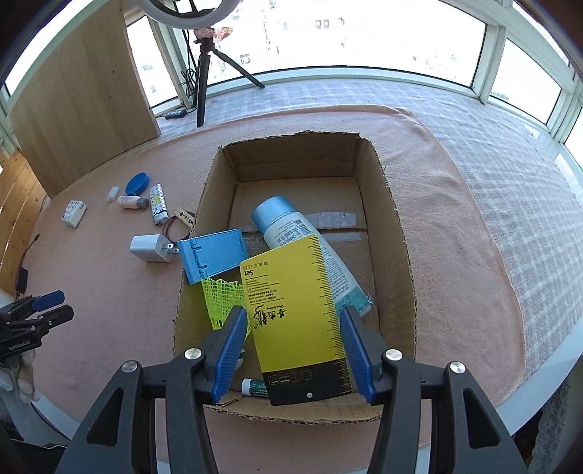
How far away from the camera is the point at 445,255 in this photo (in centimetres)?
21.5

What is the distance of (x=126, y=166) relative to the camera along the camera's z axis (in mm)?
363

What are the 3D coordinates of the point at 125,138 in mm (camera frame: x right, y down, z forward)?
(-397, -273, 372)

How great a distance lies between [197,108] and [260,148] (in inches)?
10.22

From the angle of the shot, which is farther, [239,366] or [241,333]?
[239,366]

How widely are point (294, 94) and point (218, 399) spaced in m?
0.521

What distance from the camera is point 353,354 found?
3.43 inches

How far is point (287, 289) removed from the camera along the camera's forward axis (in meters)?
0.127

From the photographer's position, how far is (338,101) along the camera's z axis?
37.8cm

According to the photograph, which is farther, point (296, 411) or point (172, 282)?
point (172, 282)

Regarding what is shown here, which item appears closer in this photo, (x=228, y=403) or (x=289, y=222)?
(x=228, y=403)

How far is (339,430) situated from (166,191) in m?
0.378

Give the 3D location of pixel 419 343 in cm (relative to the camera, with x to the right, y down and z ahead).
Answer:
(12.2, 8.7, 18.0)

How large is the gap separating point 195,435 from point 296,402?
3.34 inches

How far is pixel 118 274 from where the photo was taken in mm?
246

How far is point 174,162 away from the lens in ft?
1.091

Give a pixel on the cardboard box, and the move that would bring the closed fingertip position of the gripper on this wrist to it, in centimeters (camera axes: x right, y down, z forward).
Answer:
[397,233], offset (8.3, -5.2, 3.7)

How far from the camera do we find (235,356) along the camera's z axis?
0.089 m

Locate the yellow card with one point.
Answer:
[292,292]
